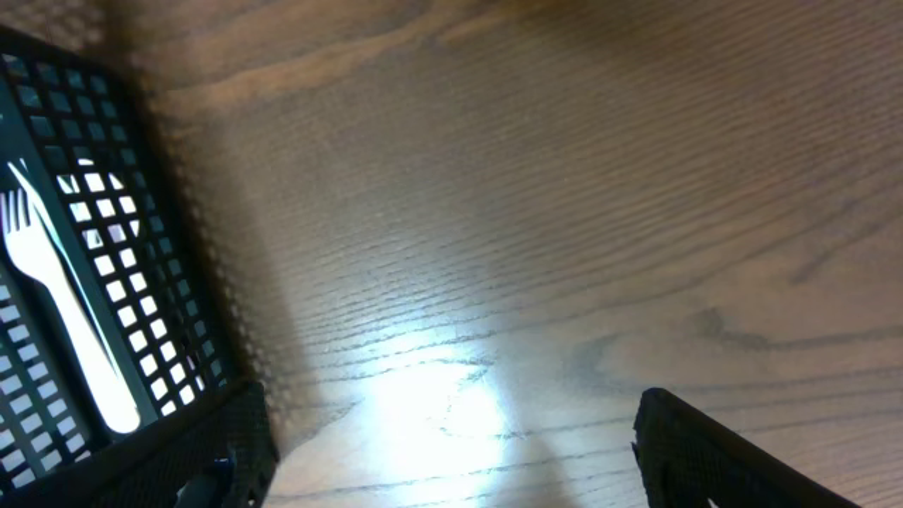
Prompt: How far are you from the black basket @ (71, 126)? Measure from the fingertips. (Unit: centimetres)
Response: 21.8

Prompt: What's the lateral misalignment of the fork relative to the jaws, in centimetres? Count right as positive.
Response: -24.1

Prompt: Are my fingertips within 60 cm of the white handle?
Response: yes

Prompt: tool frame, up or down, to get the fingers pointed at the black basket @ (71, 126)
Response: up

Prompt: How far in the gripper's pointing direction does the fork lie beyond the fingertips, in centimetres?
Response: 16.5

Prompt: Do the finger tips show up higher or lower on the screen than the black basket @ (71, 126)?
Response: lower

